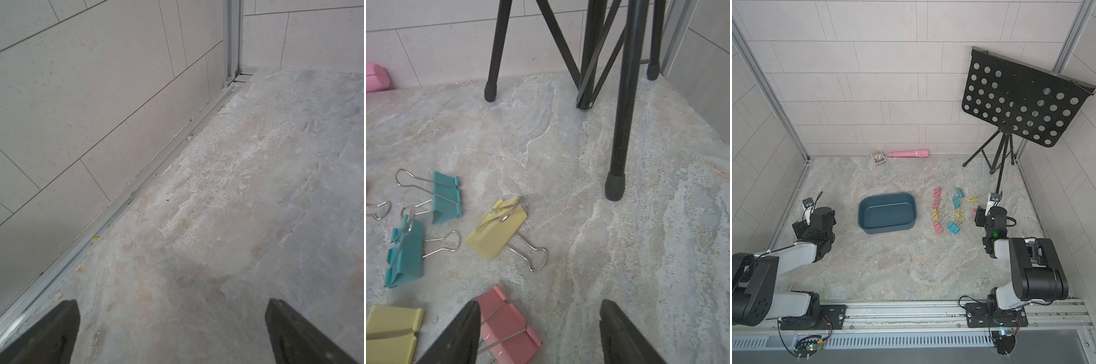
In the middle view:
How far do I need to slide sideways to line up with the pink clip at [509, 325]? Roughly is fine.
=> 2 cm to the left
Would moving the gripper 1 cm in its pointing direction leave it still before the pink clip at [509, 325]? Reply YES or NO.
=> YES
